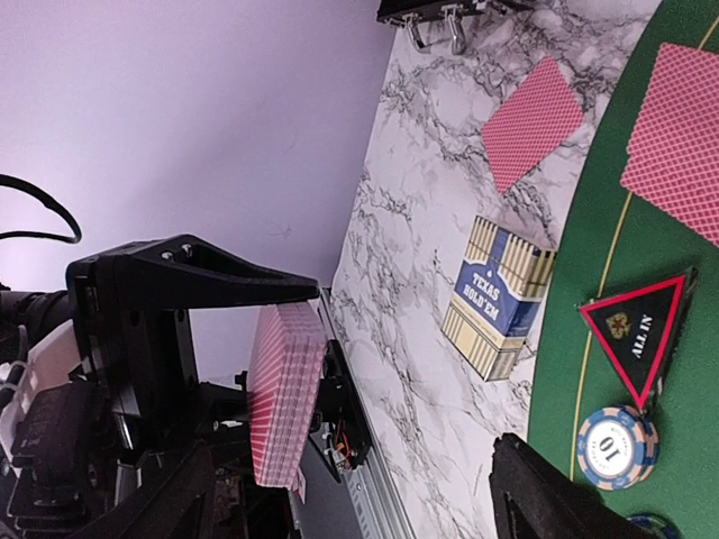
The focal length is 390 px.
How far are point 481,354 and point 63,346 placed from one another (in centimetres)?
22.7

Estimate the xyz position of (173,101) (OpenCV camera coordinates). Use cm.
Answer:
(-24.3, -22.7, 46.2)

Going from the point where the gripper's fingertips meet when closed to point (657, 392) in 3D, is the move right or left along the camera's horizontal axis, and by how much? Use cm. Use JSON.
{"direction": "right", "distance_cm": 13.5}

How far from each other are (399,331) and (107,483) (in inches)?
12.65

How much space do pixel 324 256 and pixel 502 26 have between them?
1.525 ft

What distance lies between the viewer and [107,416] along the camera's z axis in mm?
103

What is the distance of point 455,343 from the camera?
260 millimetres

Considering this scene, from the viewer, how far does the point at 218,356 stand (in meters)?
0.715

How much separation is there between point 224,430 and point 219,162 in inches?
17.80

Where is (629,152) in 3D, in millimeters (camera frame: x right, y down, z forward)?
(139, -57, 153)

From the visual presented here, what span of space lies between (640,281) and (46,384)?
0.252 meters

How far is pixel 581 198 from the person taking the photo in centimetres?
18.5

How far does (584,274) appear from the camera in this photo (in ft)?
0.592

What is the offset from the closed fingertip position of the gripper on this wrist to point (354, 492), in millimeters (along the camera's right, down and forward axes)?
(4, 247, 359)

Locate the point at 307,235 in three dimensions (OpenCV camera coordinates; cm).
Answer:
(-6.9, -5.0, 62.1)

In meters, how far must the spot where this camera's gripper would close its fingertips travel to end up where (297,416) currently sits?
0.031

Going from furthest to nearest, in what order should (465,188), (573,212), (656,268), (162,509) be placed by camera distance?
(465,188) → (573,212) → (656,268) → (162,509)

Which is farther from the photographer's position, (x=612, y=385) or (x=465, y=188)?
(x=465, y=188)

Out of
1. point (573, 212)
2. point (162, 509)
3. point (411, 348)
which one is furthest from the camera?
point (411, 348)

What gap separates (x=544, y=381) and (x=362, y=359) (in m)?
0.299

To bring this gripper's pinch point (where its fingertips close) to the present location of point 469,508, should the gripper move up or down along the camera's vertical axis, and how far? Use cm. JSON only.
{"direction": "down", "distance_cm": 12.9}

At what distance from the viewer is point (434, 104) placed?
35.6cm

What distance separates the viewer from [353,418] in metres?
0.459

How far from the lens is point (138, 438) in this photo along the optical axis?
14.8cm

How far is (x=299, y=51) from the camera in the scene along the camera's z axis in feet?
1.539

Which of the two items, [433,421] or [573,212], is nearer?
[573,212]
